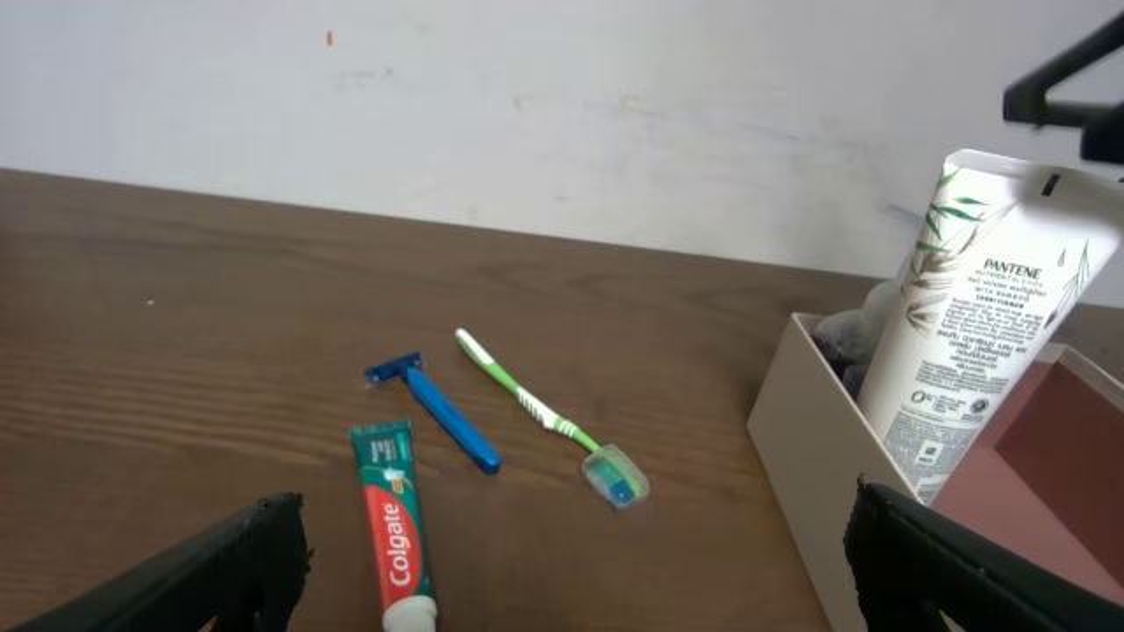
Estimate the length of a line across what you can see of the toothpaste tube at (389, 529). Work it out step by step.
Actual size ≈ 2.3 cm
Opposite edges: (370, 532), (422, 525)
Apparent size = sqrt((422 - 370)^2 + (532 - 525)^2) = 52 px
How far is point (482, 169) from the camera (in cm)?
58.4
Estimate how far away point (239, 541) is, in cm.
7.7
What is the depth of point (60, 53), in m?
0.521
